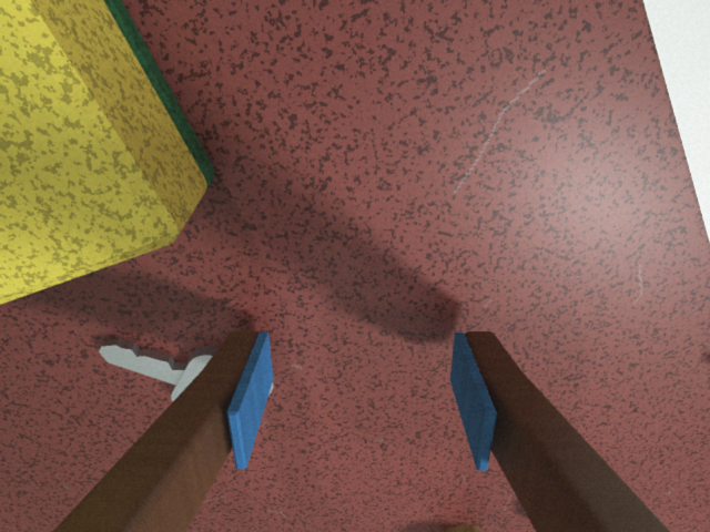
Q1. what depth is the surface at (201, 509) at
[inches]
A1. 6.2 in

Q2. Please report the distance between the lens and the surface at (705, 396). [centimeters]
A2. 14.0 cm

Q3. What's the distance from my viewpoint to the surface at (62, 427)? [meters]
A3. 0.129 m

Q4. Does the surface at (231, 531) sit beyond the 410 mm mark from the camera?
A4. no

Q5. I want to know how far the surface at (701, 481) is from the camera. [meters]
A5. 0.169 m

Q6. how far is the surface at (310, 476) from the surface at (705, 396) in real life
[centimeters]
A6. 13.7 cm

